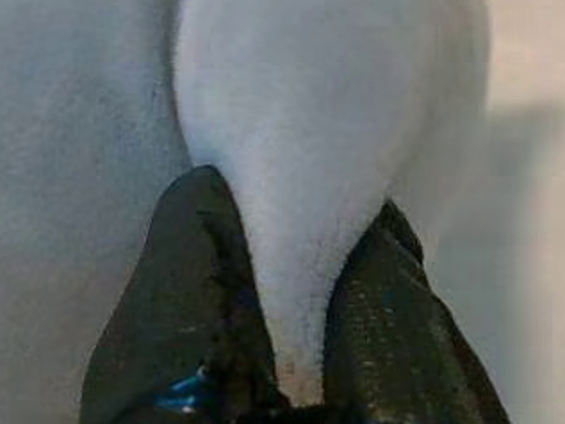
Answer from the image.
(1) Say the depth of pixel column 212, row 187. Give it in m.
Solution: around 0.08 m
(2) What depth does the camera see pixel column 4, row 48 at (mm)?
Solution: around 105 mm
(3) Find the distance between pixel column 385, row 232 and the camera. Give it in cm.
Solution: around 8 cm
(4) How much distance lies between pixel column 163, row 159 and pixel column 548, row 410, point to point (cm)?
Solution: around 24 cm
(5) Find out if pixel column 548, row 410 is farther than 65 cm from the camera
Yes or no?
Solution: no
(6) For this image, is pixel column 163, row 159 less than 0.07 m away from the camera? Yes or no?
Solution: no
